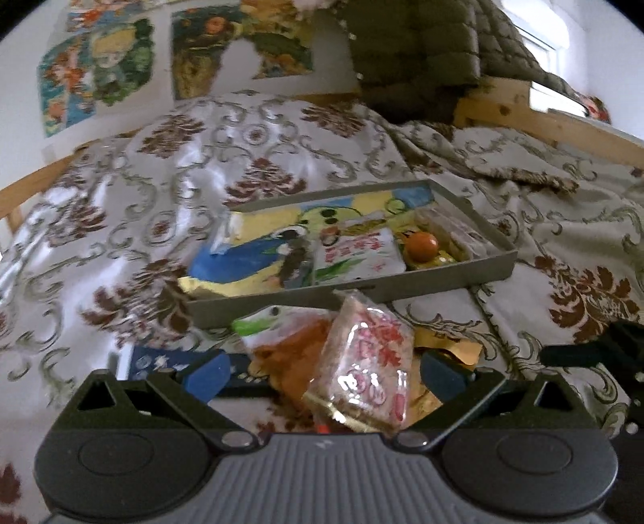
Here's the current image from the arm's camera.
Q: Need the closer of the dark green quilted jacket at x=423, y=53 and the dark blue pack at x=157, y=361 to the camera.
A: the dark blue pack
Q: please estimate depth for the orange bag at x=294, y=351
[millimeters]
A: Roughly 217 millimetres from the viewpoint.
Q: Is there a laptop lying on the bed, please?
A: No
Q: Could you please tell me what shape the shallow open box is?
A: Rectangular
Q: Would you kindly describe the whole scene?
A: A black gripper reaches over a bed covered with white fabric that has brown floral and scroll patterns. Several wrapped items lie in and in front of a shallow, colourfully printed box. Behind them are a wooden bed frame, a quilted green garment and colourful pictures on the wall.
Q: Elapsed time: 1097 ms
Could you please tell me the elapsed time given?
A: 1097 ms
